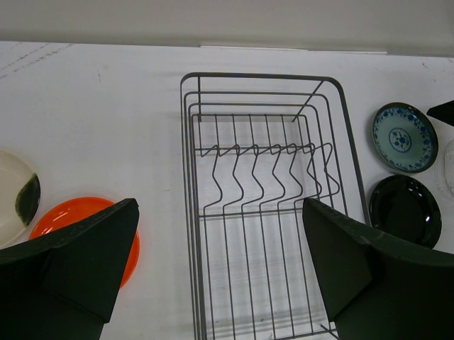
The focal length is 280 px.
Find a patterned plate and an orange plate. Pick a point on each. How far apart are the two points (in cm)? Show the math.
Patterned plate: pixel (404, 136), depth ≈ 56.3 cm
Orange plate: pixel (72, 212), depth ≈ 40.7 cm
Offset in the image plane ≈ 60.6 cm
Depth offset = 56.3 − 40.7 = 15.6 cm
Total distance = √(offset in the image plane² + depth offset²) = √(60.6² + 15.6²) = 62.6 cm
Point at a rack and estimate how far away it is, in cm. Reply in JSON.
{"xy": [262, 134], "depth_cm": 50.7}
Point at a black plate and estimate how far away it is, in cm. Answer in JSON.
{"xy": [404, 210], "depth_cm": 51.2}
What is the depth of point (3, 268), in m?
0.063
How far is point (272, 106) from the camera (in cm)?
52.5
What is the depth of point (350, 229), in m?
0.096
